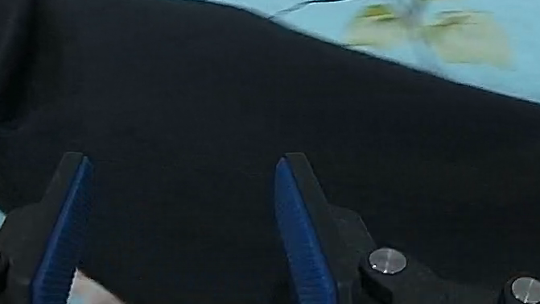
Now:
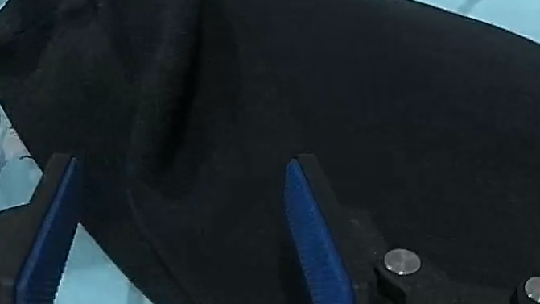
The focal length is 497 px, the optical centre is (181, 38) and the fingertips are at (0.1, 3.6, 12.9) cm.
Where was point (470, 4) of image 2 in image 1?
out of view
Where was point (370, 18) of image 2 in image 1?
[136, 9]
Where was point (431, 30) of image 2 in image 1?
[172, 9]
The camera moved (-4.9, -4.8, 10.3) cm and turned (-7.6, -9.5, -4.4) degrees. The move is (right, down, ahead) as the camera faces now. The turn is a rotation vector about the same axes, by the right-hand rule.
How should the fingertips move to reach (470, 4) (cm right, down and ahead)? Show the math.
In image 1: out of view, so can't triangulate
Estimated depth ≈ 18.5 cm
Right of the camera ≈ 12.3 cm
Down from the camera ≈ -1.4 cm
From the fingertips = (right, down, depth) - fingertips = (12.3, -1.4, 18.5) - (0.1, 3.6, 12.9) = (12.2, -5.0, 5.6) cm
Between the fingers? no
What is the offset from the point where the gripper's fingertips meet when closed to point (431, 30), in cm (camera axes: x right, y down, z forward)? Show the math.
In image 1: (172, 9)
Lens distortion: too large to triangulate
Estimated depth ≈ 16.4 cm
Right of the camera ≈ 9.1 cm
Down from the camera ≈ -0.3 cm
From the fingertips = (right, down, depth) - fingertips = (9.1, -0.3, 16.4) - (0.1, 3.6, 12.9) = (9.0, -3.9, 3.5) cm
Between the fingers? no
